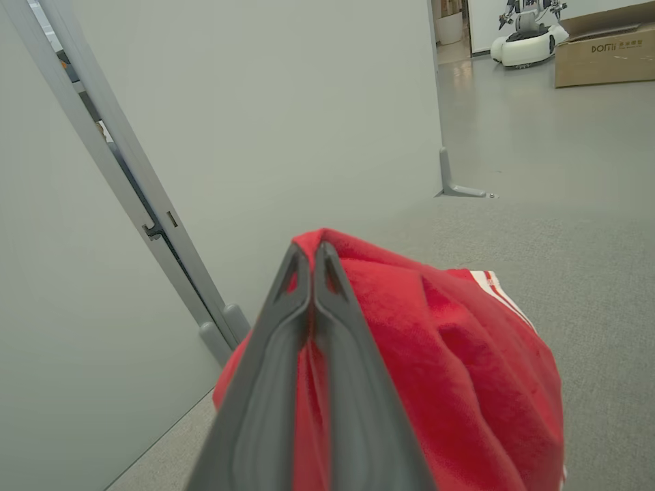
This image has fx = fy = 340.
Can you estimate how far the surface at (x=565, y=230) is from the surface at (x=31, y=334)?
They're about 34.7 in apart.

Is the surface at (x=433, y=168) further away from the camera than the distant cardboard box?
No

